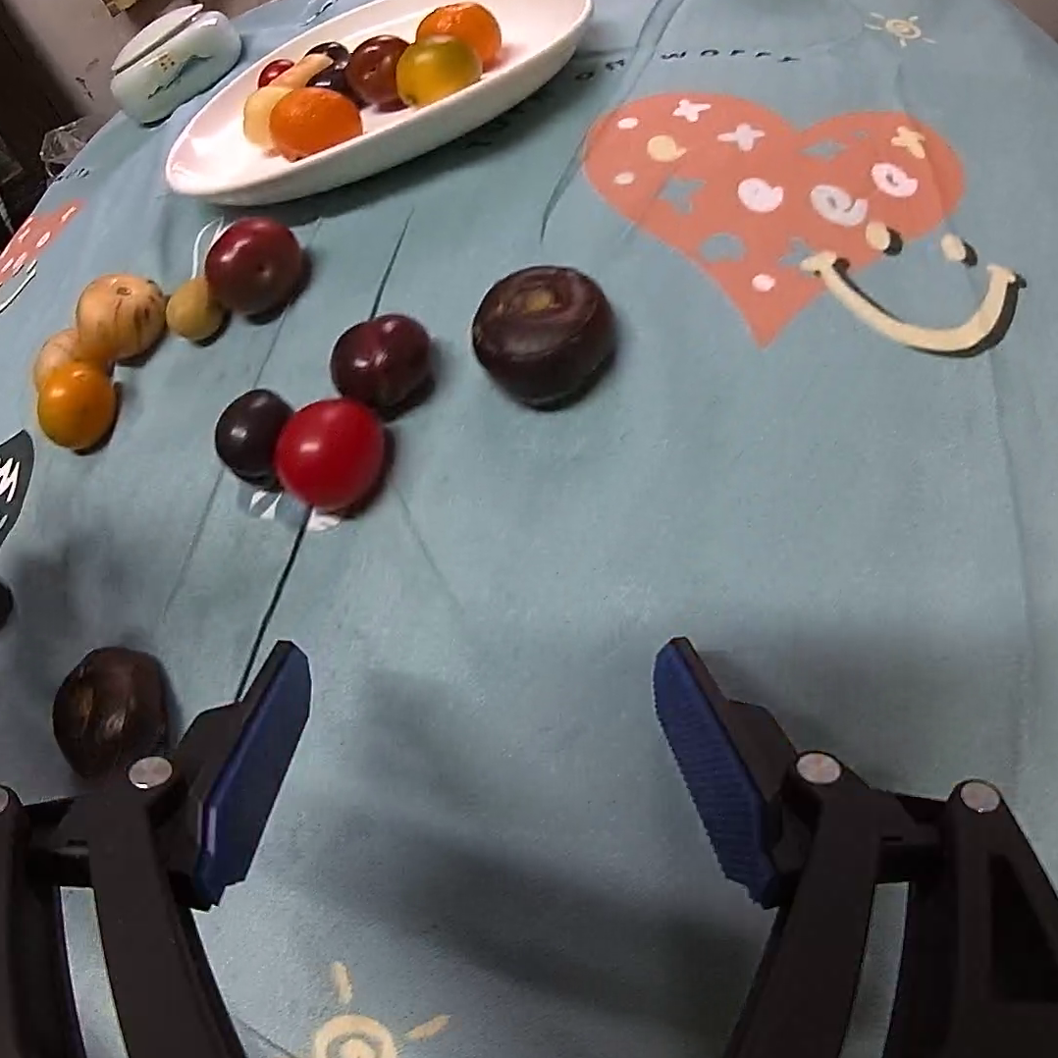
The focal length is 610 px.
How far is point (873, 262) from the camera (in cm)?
15.4
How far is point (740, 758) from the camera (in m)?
0.08
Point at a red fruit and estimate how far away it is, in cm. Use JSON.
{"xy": [329, 452], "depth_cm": 15.6}
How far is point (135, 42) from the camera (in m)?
0.38
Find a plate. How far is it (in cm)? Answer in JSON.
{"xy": [387, 139], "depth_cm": 20.5}
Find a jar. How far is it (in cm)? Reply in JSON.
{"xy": [169, 70], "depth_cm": 38.6}
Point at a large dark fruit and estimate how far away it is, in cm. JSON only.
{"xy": [544, 336], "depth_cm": 15.5}
